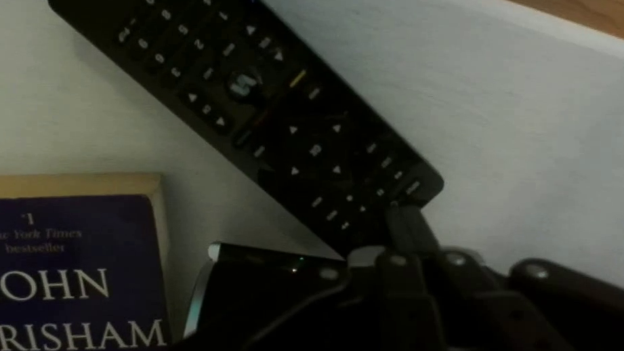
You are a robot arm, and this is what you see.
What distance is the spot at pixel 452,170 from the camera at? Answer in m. 0.231 metres.
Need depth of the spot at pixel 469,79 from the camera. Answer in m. 0.216 metres.
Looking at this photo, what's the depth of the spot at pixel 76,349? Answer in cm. 22.6 centimetres.
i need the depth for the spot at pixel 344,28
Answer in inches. 8.2 inches.
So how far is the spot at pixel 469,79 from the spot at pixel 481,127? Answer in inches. 0.9 inches.
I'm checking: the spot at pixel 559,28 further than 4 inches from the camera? Yes.
